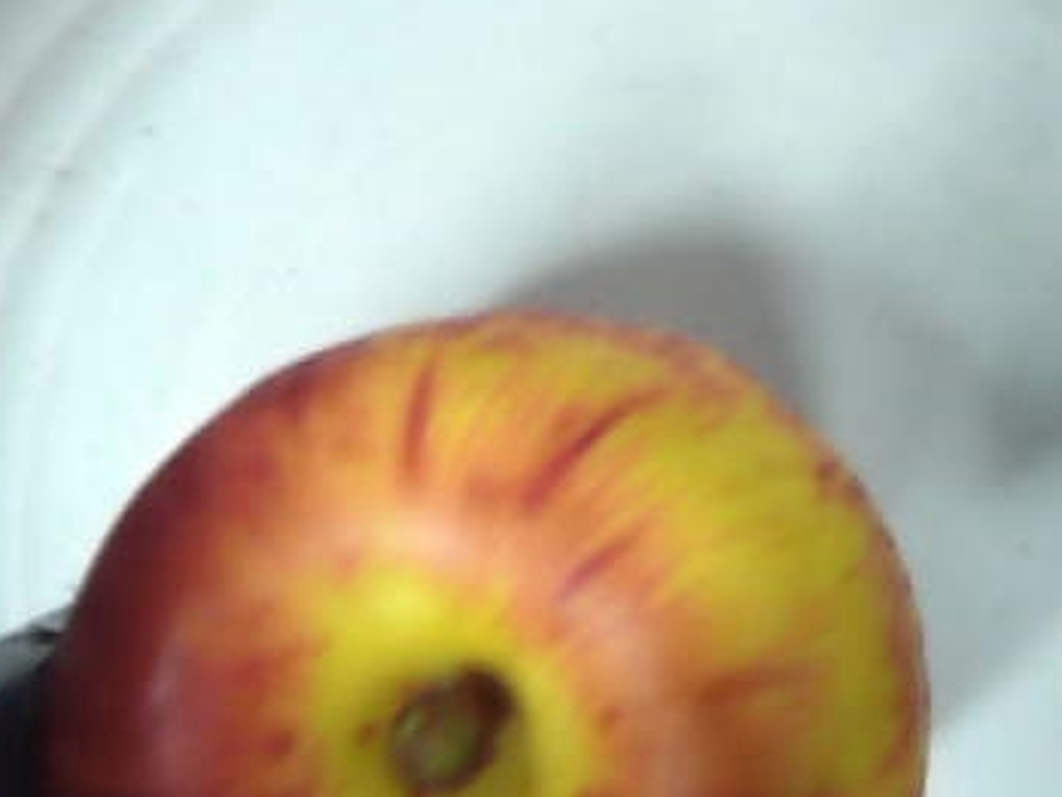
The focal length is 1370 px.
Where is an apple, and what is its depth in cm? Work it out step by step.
Pixel: (482, 704)
Opposite edges: (47, 702), (926, 702)
Size in pixels = 926 - 47 = 879 px
Physical size ≈ 6.4 cm
Distance = focal length · physical size / size in pixels = 1370 · 6.4 / 879 = 10.0 cm
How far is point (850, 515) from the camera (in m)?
0.099
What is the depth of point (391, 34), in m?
0.144
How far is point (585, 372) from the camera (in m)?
0.097
